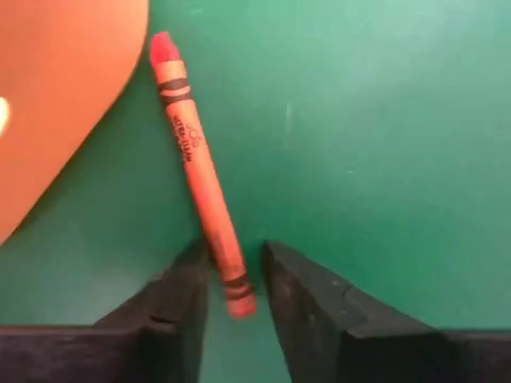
Q1. longest dimension the red-orange crayon near (165,57)
In mm, please.
A1. ~83 mm

Q2. Tell me the distance between the camera and the red-orange crayon near (165,57). In mm, please.
A2. ~93 mm

